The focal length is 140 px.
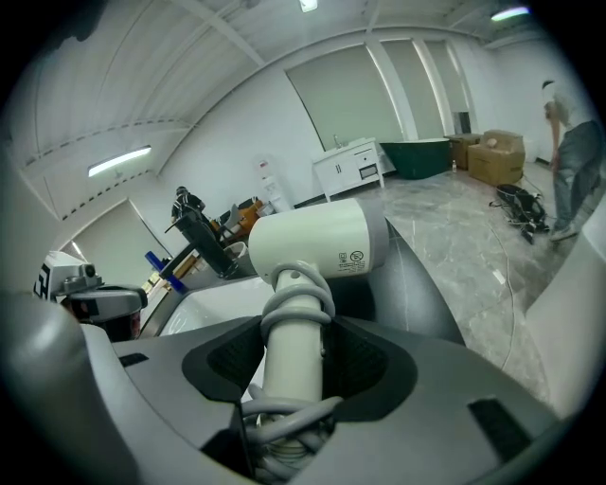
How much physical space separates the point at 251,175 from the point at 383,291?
3.029 meters

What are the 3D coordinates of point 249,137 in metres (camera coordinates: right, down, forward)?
(-0.949, -1.958, 2.173)

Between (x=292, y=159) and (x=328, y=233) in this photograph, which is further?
(x=292, y=159)

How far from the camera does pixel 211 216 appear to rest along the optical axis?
127.49 inches

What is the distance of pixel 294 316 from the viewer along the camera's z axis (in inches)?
2.96

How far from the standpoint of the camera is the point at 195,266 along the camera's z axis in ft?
8.660

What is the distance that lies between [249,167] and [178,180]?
204.2 centimetres

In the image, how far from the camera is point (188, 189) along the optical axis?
285.2 centimetres

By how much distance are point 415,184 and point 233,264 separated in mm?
2419

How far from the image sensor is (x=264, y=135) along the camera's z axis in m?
2.146

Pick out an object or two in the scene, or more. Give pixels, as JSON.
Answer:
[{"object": "hair dryer", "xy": [316, 242]}]

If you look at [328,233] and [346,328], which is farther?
[328,233]

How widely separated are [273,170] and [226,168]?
0.997m

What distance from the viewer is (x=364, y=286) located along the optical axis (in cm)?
18.5

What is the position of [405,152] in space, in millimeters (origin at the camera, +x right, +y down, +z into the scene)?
(1452, -1288, 1538)

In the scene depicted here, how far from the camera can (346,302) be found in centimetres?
17.9

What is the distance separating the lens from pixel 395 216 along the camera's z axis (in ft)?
4.567

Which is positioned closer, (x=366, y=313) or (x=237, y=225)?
(x=366, y=313)
